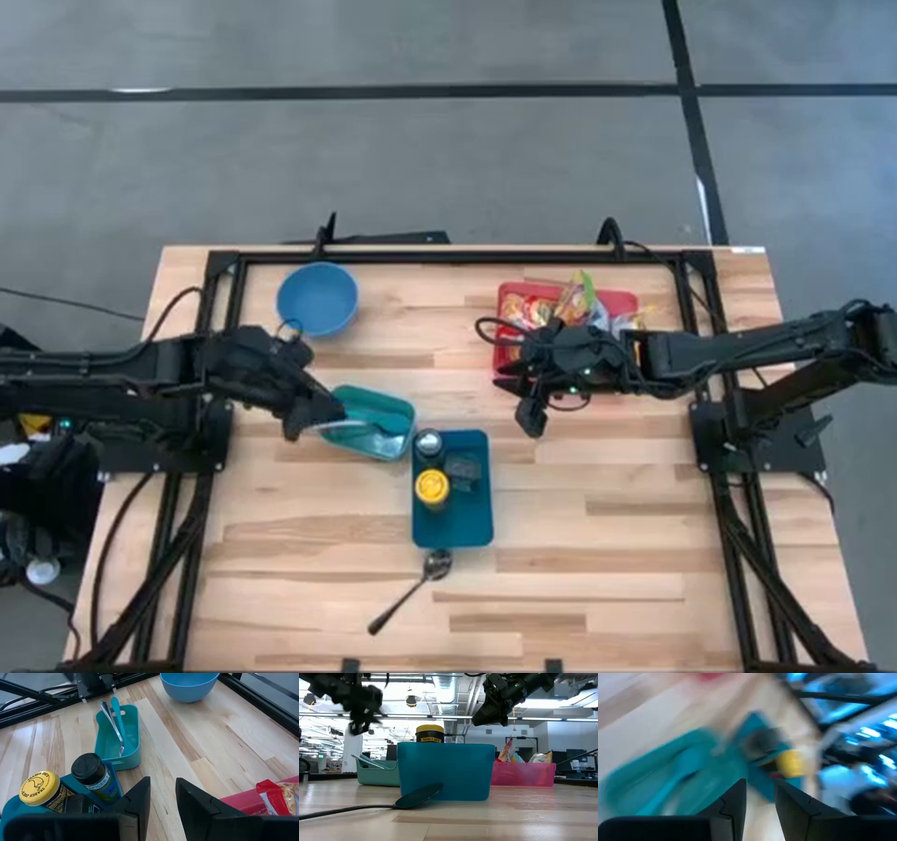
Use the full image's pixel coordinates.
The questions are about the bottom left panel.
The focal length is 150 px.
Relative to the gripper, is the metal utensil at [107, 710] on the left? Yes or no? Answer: Yes.
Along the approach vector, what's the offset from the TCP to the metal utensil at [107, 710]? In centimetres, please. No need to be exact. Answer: 28
